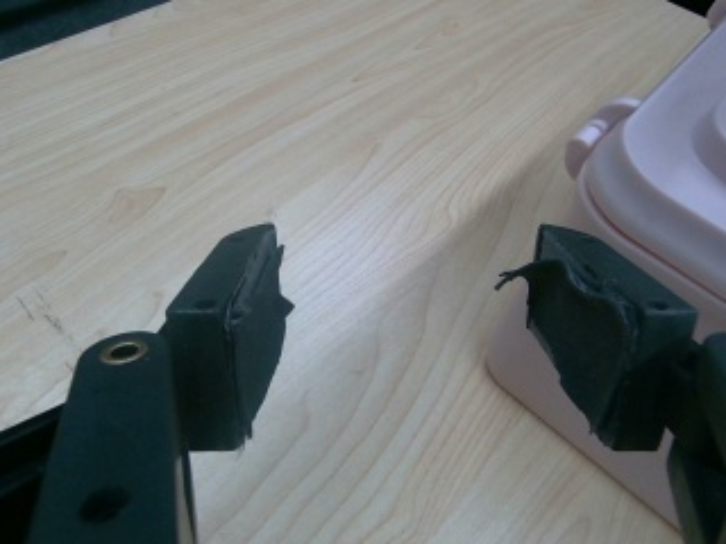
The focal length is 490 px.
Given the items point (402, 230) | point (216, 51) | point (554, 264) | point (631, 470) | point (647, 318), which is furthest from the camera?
point (216, 51)

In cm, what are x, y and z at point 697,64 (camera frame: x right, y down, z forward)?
(11.9, -7.4, 17.2)

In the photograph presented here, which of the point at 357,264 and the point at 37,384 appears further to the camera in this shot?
the point at 357,264

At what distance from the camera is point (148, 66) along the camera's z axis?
1.211ft

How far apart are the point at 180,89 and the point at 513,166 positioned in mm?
247

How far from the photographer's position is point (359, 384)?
0.799 ft

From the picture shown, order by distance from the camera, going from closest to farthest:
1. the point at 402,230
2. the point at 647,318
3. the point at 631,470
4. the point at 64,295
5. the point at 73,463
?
the point at 73,463
the point at 647,318
the point at 631,470
the point at 64,295
the point at 402,230

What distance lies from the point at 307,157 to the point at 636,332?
0.920 feet

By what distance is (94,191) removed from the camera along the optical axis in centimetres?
29.6

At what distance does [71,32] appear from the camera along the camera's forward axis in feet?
4.707

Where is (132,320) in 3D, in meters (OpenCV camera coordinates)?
(-0.117, 0.025, 0.251)

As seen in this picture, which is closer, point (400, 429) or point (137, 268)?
point (400, 429)

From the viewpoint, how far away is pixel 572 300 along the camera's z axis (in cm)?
9.0

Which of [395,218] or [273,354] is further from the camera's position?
[395,218]

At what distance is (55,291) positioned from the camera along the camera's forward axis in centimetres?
25.6

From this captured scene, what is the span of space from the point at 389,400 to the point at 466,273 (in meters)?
0.092

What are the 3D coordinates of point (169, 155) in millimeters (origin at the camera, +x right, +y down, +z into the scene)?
(-126, -76, 320)

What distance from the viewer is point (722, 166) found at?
13.7 centimetres

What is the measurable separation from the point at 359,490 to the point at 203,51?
34.4 cm

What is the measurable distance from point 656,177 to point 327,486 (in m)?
0.174

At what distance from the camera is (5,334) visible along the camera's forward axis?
0.240 metres

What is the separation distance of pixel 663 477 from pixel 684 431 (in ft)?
0.551

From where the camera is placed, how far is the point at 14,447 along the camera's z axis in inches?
2.60
